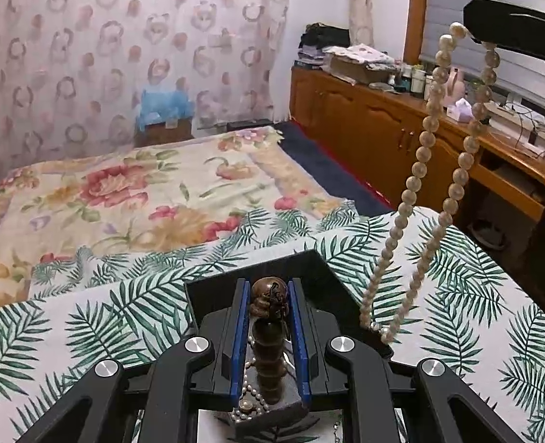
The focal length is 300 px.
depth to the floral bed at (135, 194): 0.9 meters.
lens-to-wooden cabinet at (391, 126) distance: 1.4 meters.
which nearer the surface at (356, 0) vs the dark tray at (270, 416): The dark tray at (270, 416).
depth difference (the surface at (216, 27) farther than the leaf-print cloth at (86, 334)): 1.4 meters.
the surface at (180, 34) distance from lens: 1.6 meters.
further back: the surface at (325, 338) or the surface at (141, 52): The surface at (141, 52).
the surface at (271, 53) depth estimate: 1.9 meters.
